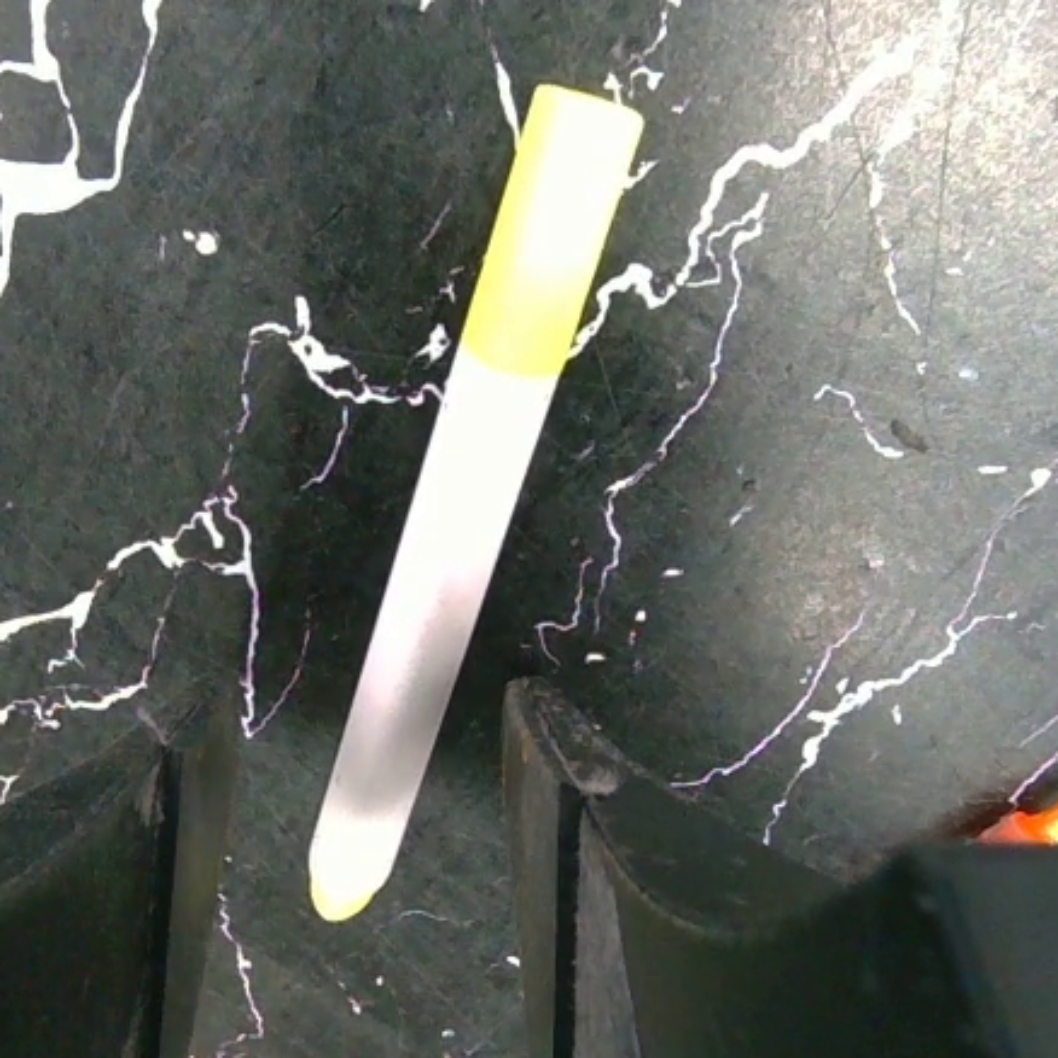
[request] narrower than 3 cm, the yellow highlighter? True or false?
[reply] True
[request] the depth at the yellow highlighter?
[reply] 11.4 cm
